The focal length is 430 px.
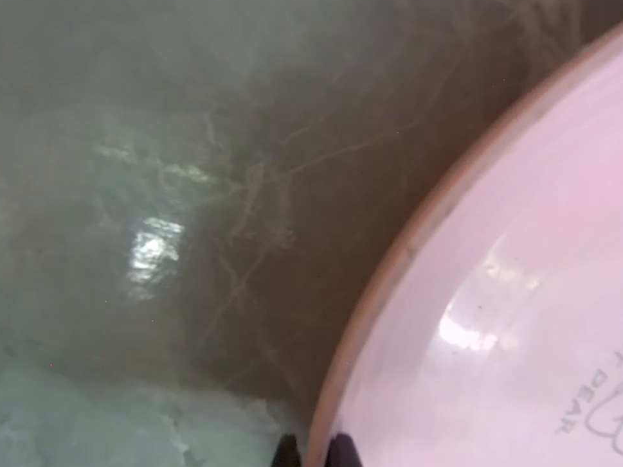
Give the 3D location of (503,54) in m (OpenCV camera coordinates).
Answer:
(0.040, -0.035, 0.088)

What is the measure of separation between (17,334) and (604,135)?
137mm

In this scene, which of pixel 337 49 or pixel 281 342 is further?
pixel 281 342

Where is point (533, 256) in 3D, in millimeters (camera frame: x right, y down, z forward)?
(51, 5, 98)

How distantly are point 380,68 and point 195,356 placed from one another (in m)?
0.076

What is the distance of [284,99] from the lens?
8.8 centimetres

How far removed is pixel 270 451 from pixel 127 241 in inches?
2.53

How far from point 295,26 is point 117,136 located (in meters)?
0.042

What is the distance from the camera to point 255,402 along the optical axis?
0.369 feet

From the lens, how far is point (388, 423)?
105 millimetres

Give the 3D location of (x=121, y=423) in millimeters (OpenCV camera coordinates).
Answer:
(-48, 45, 112)

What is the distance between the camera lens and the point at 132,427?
0.113 m

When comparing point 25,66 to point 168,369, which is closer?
point 25,66

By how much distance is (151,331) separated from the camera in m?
0.104

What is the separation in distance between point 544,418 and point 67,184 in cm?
12.7

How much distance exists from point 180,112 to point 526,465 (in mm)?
122

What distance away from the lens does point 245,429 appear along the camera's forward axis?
0.115m

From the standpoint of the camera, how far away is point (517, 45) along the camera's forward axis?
87 millimetres

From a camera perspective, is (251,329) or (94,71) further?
(251,329)

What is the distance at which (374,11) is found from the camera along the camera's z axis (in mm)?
84

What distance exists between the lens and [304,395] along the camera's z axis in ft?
0.370
